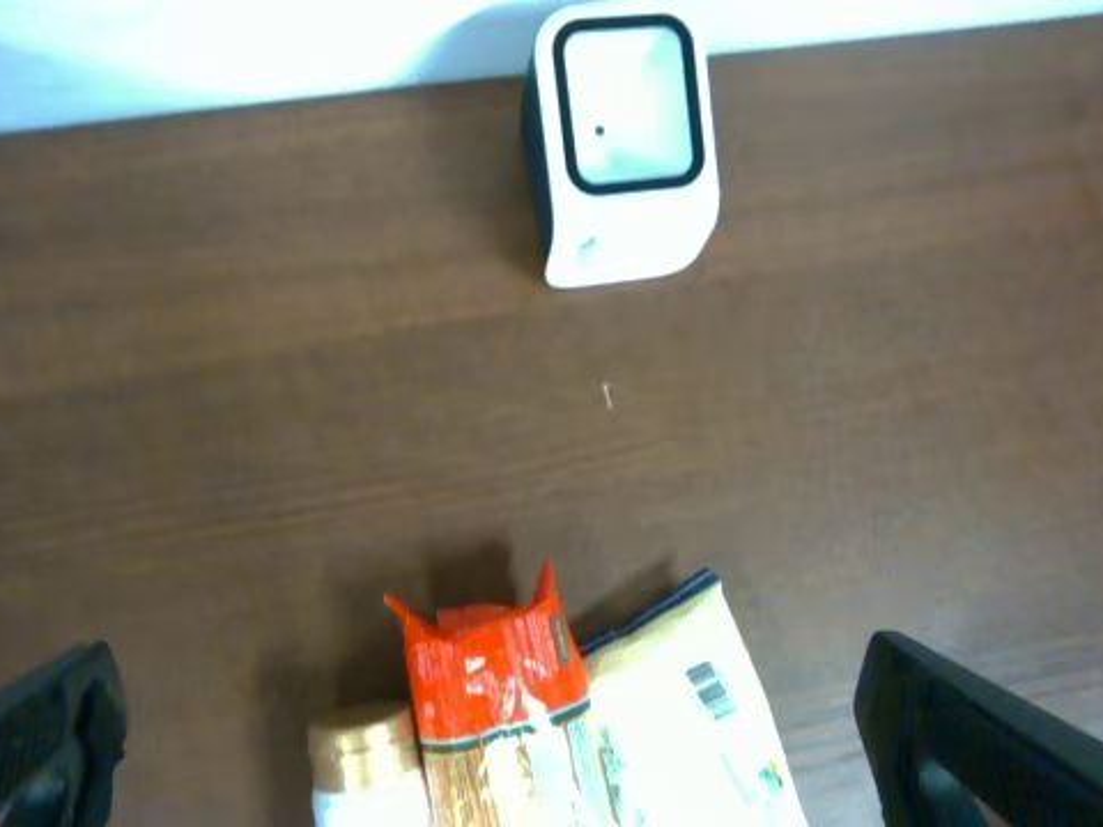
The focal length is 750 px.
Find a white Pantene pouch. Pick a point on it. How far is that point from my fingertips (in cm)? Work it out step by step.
Where the fingertips would meet: at (488, 679), depth ≈ 9.5 cm
White Pantene pouch: at (685, 736), depth ≈ 34.2 cm
Ahead = object depth − fingertip depth = 34.2 − 9.5 = 24.7 cm
Right of the fingertips ≈ 8.8 cm
Down from the fingertips ≈ 11.4 cm
Straight-line distance = √(ahead² + right² + down²) = √(24.7² + 8.8² + 11.4²) = 28.6 cm
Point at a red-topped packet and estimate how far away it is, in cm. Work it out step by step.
Location: (497, 674)
Edges: (419, 726), (587, 689)
Size in the image = √((587 − 419)² + (726 − 689)²) = 172 px
Real size ≈ 7.9 cm
Distance from the camera = focal length × real size / size in the image = 750 × 7.9 / 172 = 34.4 cm
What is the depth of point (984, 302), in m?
0.459
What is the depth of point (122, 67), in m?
0.386
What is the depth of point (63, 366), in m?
0.384
